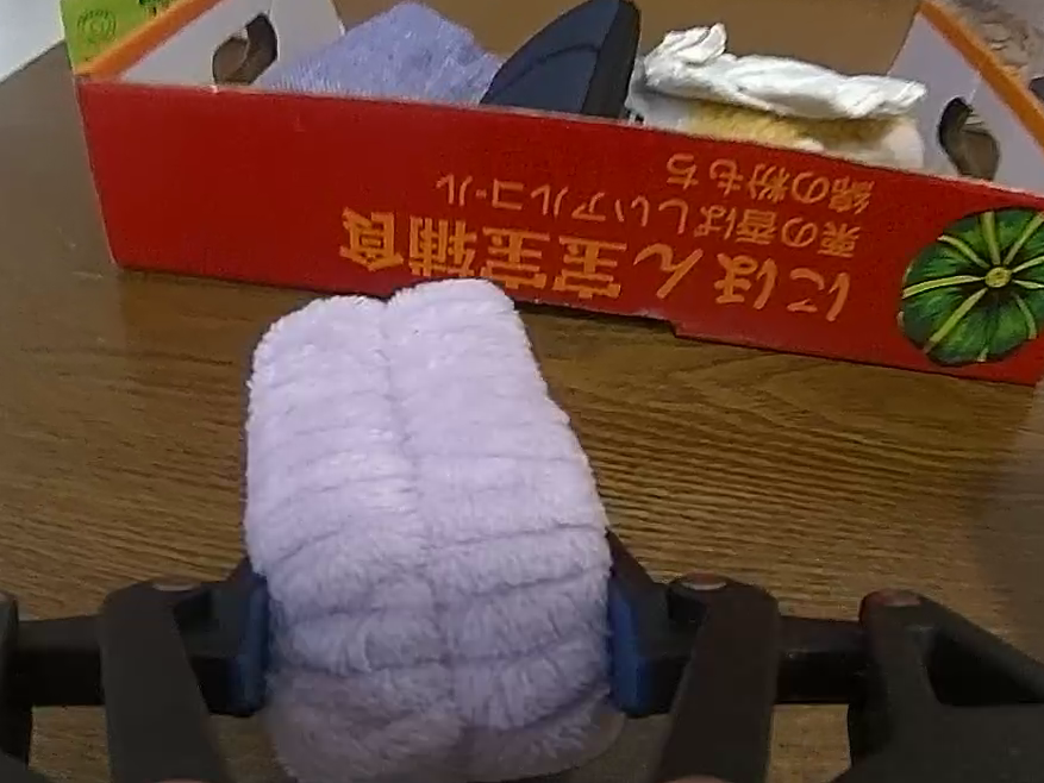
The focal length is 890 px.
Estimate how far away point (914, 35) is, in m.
0.38
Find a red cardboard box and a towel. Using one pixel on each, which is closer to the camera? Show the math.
Red cardboard box: pixel (729, 239), depth ≈ 23.9 cm
Towel: pixel (424, 524), depth ≈ 11.7 cm
Compare the depths: 11.7 < 23.9
Closer: towel
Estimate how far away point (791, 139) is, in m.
0.26
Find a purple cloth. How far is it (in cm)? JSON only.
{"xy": [418, 57], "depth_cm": 36.0}
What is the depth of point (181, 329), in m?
0.27
